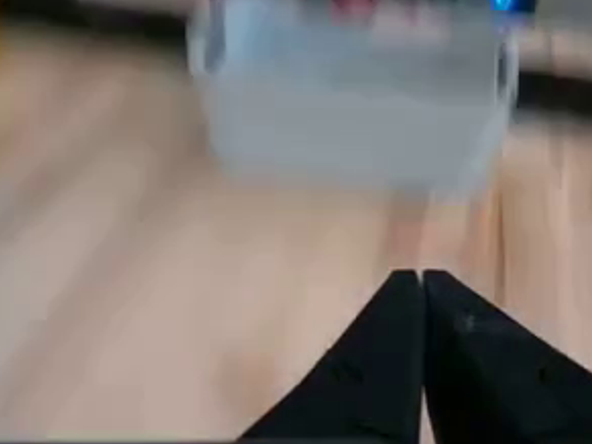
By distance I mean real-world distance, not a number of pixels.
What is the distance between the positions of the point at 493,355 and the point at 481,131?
1.019 ft

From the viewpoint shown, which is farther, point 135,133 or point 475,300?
point 135,133

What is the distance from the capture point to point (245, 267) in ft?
1.191

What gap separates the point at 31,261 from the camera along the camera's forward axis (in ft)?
1.194

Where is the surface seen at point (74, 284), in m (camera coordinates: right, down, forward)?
(-0.111, 0.031, 0.352)

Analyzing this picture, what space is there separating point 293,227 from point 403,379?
12.63 inches

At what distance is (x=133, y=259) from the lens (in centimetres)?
36.6

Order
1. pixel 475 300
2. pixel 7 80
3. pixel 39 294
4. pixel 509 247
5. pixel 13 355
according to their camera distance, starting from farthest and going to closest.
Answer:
pixel 7 80 → pixel 509 247 → pixel 39 294 → pixel 13 355 → pixel 475 300

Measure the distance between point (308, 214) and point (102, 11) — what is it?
28.7 centimetres

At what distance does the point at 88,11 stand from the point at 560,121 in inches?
15.38

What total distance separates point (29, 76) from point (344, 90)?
0.281 meters

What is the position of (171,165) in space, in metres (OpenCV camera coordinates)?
(-0.078, -0.036, 0.435)

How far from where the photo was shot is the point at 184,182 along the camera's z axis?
0.421 metres

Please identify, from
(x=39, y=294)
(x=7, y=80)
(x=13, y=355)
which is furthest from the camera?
(x=7, y=80)

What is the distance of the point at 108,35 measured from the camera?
1.853 ft

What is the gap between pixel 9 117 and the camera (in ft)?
1.562

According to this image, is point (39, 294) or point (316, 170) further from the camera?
point (316, 170)

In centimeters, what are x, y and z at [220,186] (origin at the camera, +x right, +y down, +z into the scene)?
(-4.5, -2.2, 41.8)

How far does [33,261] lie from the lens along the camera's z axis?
364 millimetres

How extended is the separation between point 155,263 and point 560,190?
26.0 cm

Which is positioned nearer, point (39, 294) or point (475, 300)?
point (475, 300)

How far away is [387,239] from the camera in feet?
1.255

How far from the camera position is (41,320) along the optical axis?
33.3cm
